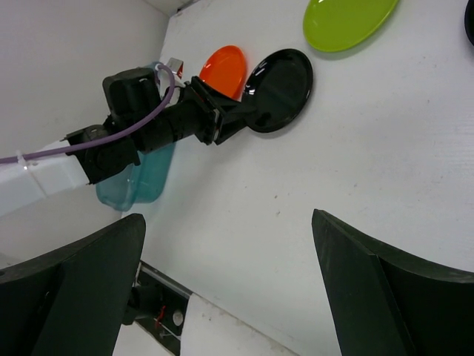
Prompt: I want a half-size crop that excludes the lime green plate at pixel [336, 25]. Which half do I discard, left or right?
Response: right

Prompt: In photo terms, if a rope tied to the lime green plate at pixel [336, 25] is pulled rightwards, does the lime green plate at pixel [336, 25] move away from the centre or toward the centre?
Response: away from the centre

